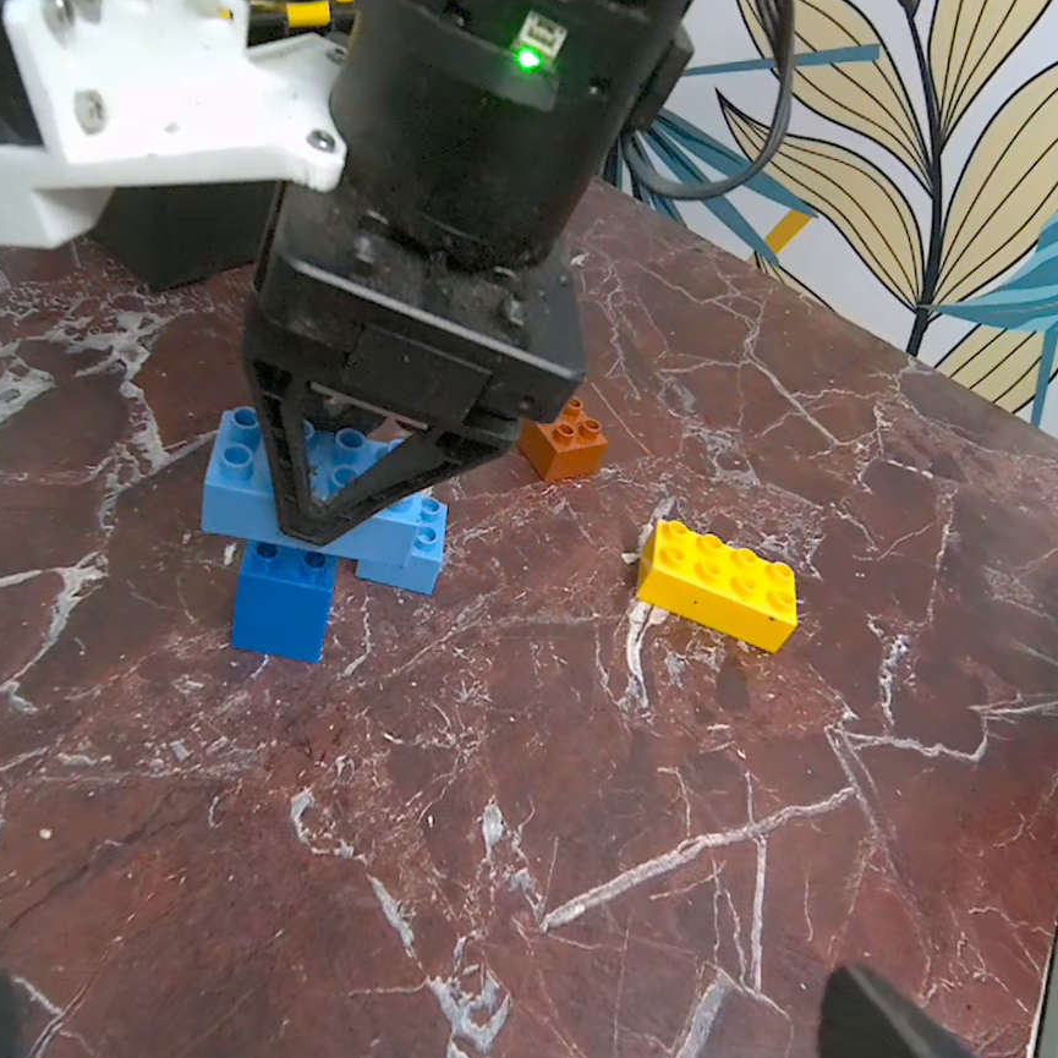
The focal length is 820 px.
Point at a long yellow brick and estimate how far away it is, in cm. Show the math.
Pixel: (721, 582)
Edges: (640, 554), (798, 617)
Size in pixels = √((798 − 640)² + (617 − 554)²) = 170 px
Actual size ≈ 7.0 cm
Distance from the camera = focal length × actual size ÷ size in pixels = 820 × 7.0 ÷ 170 = 33.8 cm
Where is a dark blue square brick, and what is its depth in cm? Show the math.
Pixel: (280, 607)
Edges: (236, 593), (330, 611)
Size in pixels = √((330 − 236)² + (611 − 593)²) = 96 px
Actual size ≈ 3.3 cm
Distance from the camera = focal length × actual size ÷ size in pixels = 820 × 3.3 ÷ 96 = 28.2 cm
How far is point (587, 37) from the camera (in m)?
0.140
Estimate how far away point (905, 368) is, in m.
0.575
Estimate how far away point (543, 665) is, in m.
0.325
